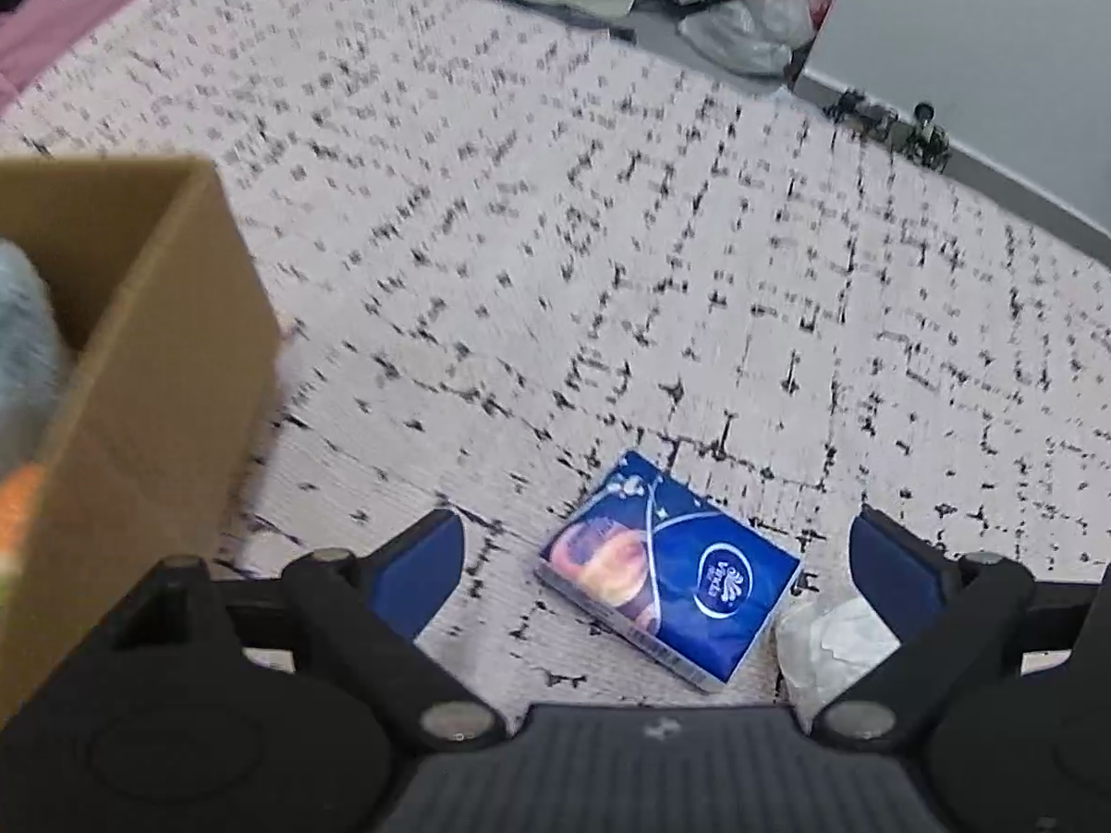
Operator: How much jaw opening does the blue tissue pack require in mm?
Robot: ~72mm
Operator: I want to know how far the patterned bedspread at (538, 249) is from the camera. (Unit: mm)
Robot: ~311mm
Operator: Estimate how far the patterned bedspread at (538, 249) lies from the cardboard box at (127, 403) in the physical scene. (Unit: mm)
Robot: ~209mm
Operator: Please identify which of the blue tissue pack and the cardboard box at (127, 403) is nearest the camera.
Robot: the cardboard box
